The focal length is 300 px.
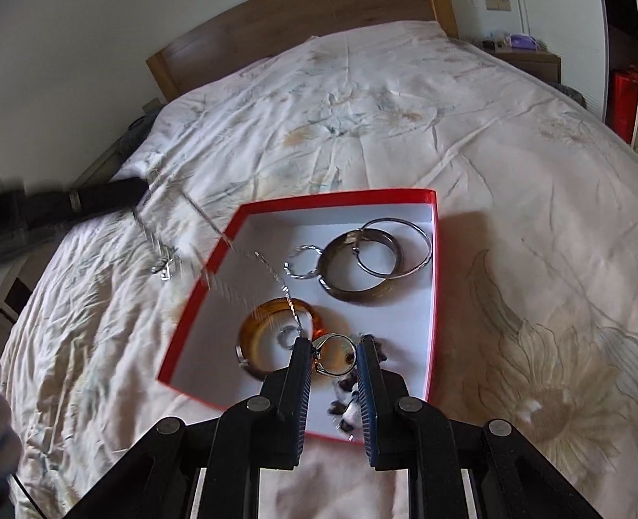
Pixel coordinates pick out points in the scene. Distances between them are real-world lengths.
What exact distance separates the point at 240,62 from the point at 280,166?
151.8 cm

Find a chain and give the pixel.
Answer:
(231, 245)

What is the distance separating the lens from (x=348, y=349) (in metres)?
0.211

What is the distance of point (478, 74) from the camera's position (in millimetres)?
518

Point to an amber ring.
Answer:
(274, 336)

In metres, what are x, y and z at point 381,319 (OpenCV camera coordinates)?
(0.047, 0.046, 0.220)

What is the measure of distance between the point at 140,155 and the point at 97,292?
3.264 feet

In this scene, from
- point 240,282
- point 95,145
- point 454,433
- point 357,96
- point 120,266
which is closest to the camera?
point 454,433

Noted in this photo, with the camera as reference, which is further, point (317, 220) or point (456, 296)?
point (317, 220)

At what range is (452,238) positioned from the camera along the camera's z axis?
0.779 feet

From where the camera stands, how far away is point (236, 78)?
1.169 metres

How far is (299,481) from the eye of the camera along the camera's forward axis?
154 mm

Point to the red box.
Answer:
[432, 281]

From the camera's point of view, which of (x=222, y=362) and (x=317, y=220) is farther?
(x=317, y=220)

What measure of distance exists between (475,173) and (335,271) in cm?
18.2

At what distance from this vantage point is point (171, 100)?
1629mm

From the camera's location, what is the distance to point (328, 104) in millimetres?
598

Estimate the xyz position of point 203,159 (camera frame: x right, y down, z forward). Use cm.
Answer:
(-26.0, -22.5, 60.1)

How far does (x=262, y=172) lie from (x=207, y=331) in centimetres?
27.7

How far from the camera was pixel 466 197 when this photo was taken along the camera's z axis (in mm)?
257
